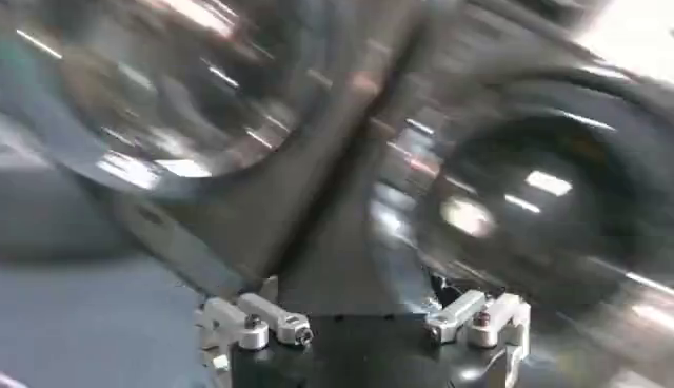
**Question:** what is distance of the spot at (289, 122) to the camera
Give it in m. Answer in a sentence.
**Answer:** The spot at (289, 122) sits about 0.809m away.

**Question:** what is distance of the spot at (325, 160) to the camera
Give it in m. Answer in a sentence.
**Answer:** The spot at (325, 160) sits about 0.796m away.

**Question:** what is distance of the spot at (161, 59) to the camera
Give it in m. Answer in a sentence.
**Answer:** The spot at (161, 59) sits about 0.836m away.

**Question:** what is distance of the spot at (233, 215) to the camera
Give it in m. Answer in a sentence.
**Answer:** The spot at (233, 215) sits about 0.875m away.

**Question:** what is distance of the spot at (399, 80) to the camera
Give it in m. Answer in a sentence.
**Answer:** The spot at (399, 80) sits about 0.746m away.

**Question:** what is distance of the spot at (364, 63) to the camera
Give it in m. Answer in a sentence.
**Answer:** The spot at (364, 63) sits about 0.736m away.

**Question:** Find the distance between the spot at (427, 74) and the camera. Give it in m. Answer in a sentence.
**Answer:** I'd estimate 0.724m.

